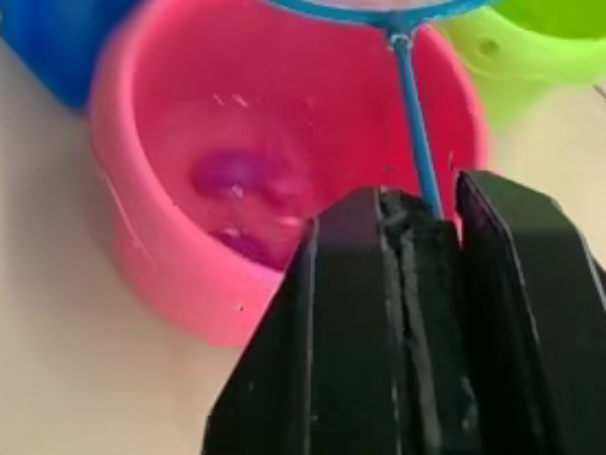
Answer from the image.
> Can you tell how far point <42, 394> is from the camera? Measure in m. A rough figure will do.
0.28 m
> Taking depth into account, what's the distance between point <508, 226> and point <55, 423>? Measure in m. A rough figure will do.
0.23 m
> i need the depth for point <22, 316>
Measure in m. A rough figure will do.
0.29 m
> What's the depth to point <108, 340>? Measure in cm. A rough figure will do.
29 cm
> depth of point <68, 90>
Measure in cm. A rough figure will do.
30 cm
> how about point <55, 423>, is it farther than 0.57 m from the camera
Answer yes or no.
no
